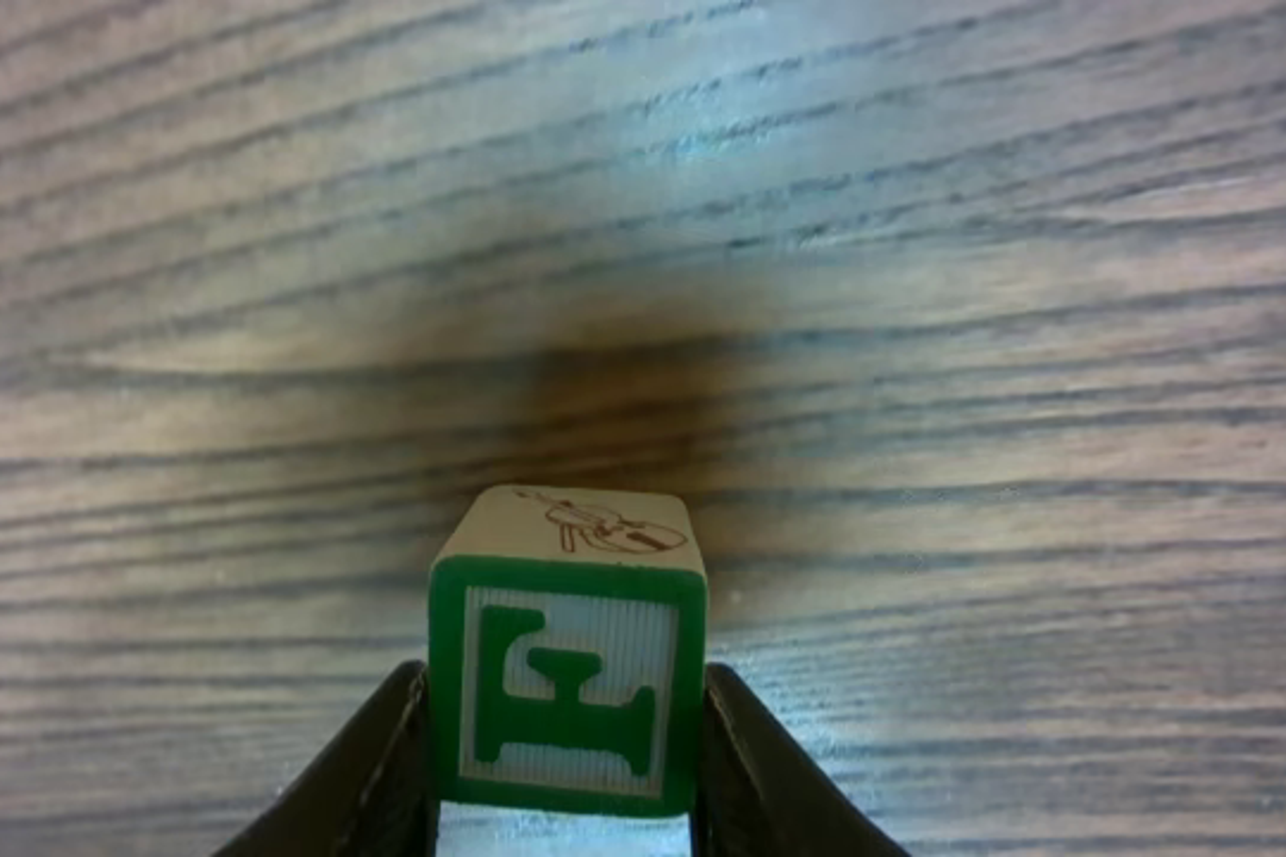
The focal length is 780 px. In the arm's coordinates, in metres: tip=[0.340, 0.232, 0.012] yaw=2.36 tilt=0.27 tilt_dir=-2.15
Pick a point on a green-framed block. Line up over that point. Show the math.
Green-framed block: at (570, 655)
Where the gripper would land: (560, 708)
Gap right in the picture ≈ 0.001 m
Gap up in the picture ≈ 0.013 m
Picture right, in the arm's axes = (cos(yaw), sin(yaw)) = (cos(2.36), sin(2.36)) = (-0.710, 0.704)
Picture up, in the arm's axes = (-sin(yaw), cos(yaw)) = (-0.704, -0.710)
Move = gap right × picture right + gap up × picture up = 0.001 × (-0.710, 0.704) + 0.013 × (-0.704, -0.710) = (-0.010, -0.009) m
New position = tip + move = (0.340, 0.232) + (-0.010, -0.009) = (0.330, 0.223) m
Length of the move = √((-0.010)² + (-0.009)²) = 0.013 m
Lined up before moving (within 0.02 m)? 0.013 < 0.02, so yes
